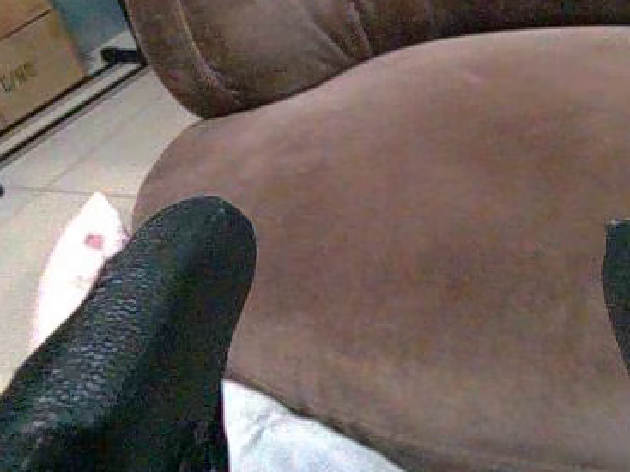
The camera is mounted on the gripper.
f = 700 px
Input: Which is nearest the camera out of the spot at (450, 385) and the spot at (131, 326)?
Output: the spot at (131, 326)
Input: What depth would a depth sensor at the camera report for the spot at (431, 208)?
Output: approx. 48.0 centimetres
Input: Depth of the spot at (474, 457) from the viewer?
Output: approx. 39.4 centimetres
